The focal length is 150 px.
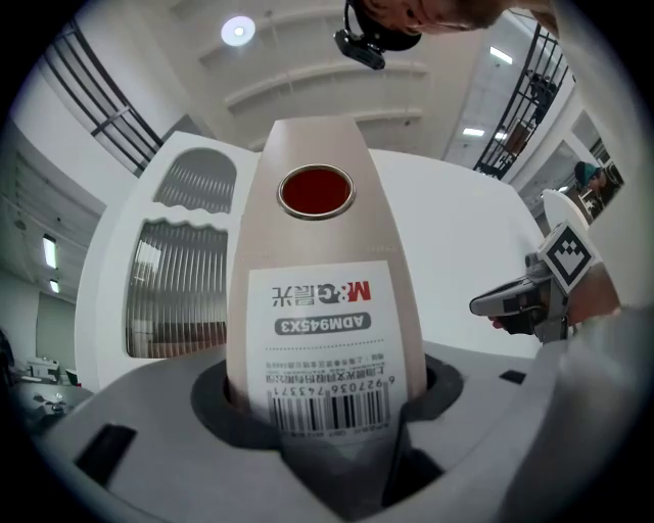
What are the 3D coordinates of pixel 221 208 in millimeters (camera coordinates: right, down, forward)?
(-251, -118, 309)

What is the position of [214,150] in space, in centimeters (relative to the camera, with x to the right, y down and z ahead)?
(-34.4, -32.6, 34.1)

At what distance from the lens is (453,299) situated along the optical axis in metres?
0.76

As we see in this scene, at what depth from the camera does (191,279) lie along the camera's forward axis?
225 mm

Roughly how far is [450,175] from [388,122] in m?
4.14

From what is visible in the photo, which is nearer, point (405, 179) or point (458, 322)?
point (458, 322)

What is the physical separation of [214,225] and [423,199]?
1.31m

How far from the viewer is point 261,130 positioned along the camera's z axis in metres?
3.26

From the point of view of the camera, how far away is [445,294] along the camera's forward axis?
2.574 ft

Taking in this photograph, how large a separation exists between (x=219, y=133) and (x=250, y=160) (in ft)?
12.56

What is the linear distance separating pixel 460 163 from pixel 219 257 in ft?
15.68

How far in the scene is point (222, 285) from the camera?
255 mm

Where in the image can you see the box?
[322, 297]

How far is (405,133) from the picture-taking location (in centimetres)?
332.1

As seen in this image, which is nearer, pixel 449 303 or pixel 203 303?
pixel 203 303

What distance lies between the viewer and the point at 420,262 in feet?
2.86

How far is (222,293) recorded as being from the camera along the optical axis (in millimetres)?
250
